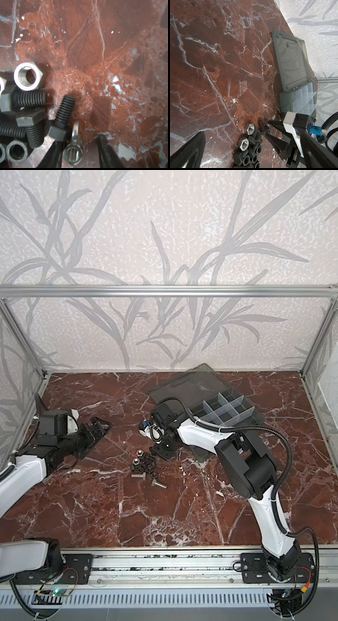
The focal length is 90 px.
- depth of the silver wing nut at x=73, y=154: 84 mm.
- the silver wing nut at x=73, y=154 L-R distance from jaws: 5 mm left.
